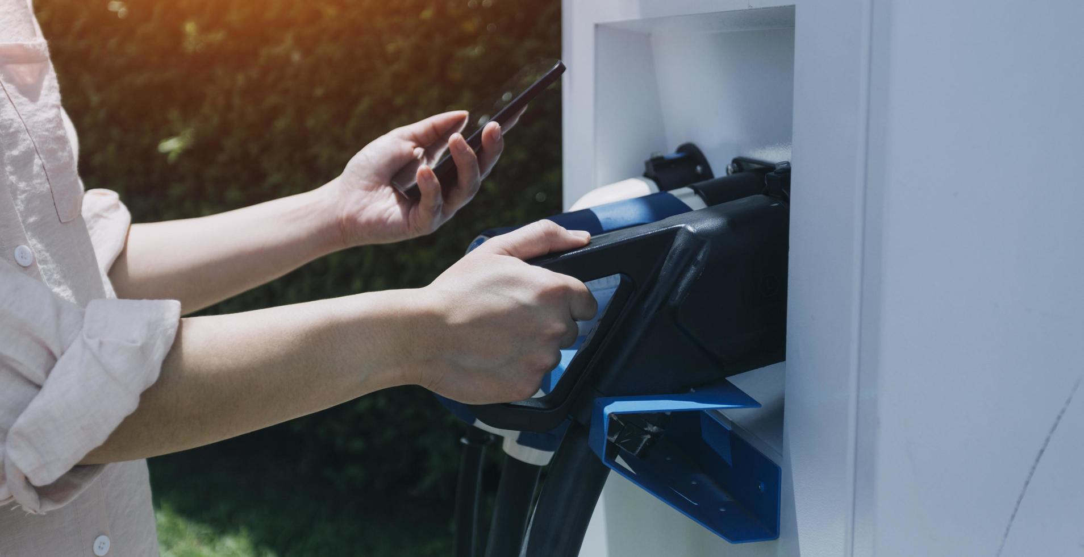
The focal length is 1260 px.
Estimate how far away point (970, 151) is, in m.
0.677
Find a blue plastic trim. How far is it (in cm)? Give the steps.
Pixel: (697, 462)
Edge pixels: (597, 399), (777, 516)
Size in pixels = √((777 - 597)² + (516 - 399)²) = 215 px
Real size ≈ 14.1 cm
Distance from the camera = focal length × real size / size in pixels = 1260 × 14.1 / 215 = 82.6 cm
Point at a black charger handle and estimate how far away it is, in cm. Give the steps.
Pixel: (590, 266)
Edge pixels: (518, 429), (646, 228)
Size in pixels = √((646 - 518)² + (429 - 228)²) = 238 px
Real size ≈ 15.4 cm
Distance from the camera = focal length × real size / size in pixels = 1260 × 15.4 / 238 = 81.5 cm
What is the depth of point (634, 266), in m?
0.797
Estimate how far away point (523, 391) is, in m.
0.823
